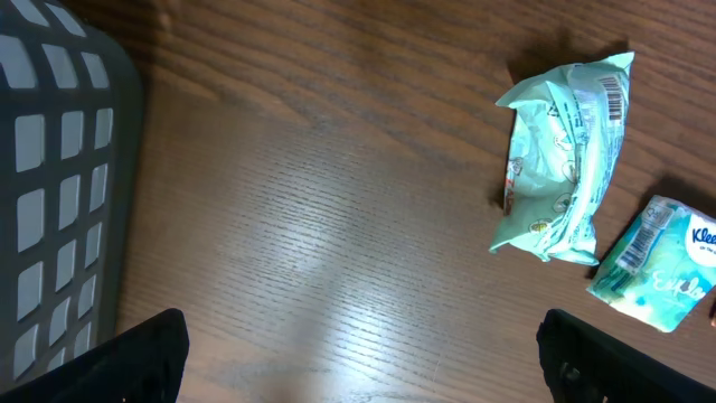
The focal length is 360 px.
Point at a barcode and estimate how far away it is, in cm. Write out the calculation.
Pixel: (610, 83)
Opposite edges: (607, 76), (619, 119)
Size in pixels = √((619 - 607)² + (119 - 76)²) = 45 px
True size ≈ 2.4 cm
Depth = focal length · true size / size in pixels = 360 · 2.4 / 45 = 19.2 cm
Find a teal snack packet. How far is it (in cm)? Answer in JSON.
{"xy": [571, 102], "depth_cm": 18.2}
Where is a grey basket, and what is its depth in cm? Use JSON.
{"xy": [71, 88], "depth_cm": 15.9}
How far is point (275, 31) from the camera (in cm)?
21.8
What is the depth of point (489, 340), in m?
0.272
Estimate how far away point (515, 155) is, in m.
0.222
